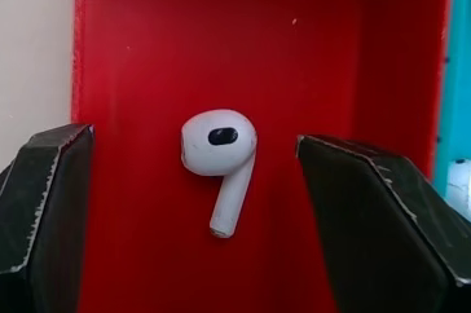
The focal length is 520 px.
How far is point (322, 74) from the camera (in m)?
0.126
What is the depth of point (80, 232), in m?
0.086
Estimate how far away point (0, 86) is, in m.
0.120
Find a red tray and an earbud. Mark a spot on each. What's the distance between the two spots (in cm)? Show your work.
Red tray: at (299, 23), depth ~ 12.5 cm
Earbud: at (218, 139), depth ~ 11.3 cm
Offset across the image ~ 3.5 cm
Depth offset = 12.5 - 11.3 = 1.2 cm
Straight-line distance = sqrt(offset across the image**2 + depth offset**2) = sqrt(3.5**2 + 1.2**2) = 3.7 cm
